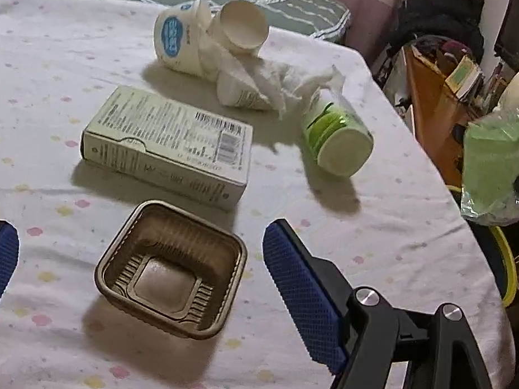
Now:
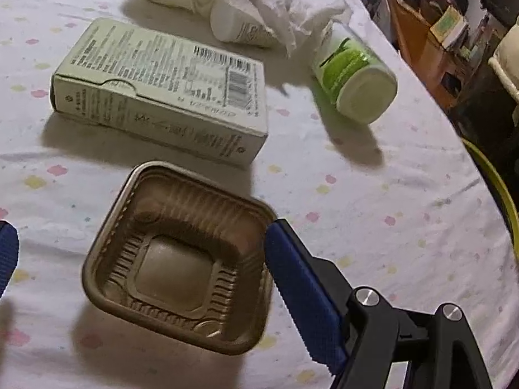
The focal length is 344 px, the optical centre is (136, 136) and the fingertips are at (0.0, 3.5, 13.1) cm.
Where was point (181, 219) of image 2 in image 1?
[173, 246]
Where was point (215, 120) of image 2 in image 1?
[205, 172]
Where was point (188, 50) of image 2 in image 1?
[191, 115]
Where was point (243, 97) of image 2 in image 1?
[230, 154]
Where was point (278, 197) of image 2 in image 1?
[256, 235]
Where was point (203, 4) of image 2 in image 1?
[211, 72]
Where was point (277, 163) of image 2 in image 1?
[258, 208]
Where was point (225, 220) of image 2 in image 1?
[207, 248]
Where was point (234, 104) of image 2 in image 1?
[222, 160]
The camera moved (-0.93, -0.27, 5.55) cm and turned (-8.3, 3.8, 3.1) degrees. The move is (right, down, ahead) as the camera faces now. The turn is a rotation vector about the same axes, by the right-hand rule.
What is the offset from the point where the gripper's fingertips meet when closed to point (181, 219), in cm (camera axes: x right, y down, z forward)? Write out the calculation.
In image 1: (173, 246)
Lens distortion: too large to triangulate
Estimated depth ≈ 15.4 cm
Right of the camera = (x − centre x) × depth ÷ focal length = (181 − 136) × 15.4 ÷ 344 = 2.0 cm
Down from the camera = (y − centre y) × depth ÷ focal length = (219 − 136) × 15.4 ÷ 344 = 3.7 cm
From the fingertips = (right, down, depth) − fingertips = (2.0, 3.7, 15.4) − (0.0, 3.5, 13.1) = (2.0, 0.2, 2.3) cm
If I closed now, would that point be between the fingertips? no
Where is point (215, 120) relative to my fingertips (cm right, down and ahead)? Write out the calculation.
In image 1: (205, 172)
Lens distortion: small
With the camera's turn undone = (205, 172) rotated by (8.3, -3.8, -3.1) degrees = (182, 119)
Shift in x = 182 − 215 = -33 px
Pixels from centre = 182 − 136 = 46 px
Depth = (focal length × move right − pixels from centre × move ahead) ÷ shift = (344 × (-0.93) − 46 × 5.55) ÷ (-33) = (-319.92 − 255.3) ÷ (-33) = -575.22 ÷ (-33) = 17.4 cm
Right of the camera = (x − centre x) × depth ÷ focal length = (215 − 136) × 17.4 ÷ 344 = 4.0 cm
Down from the camera = (y − centre y) × depth ÷ focal length = (120 − 136) × 17.4 ÷ 344 = -0.8 cm
From the fingertips = (right, down, depth) − fingertips = (4.0, -0.8, 17.4) − (0.0, 3.5, 13.1) = (4.0, -4.3, 4.3) cm
If I closed now, would that point be between the fingertips? no
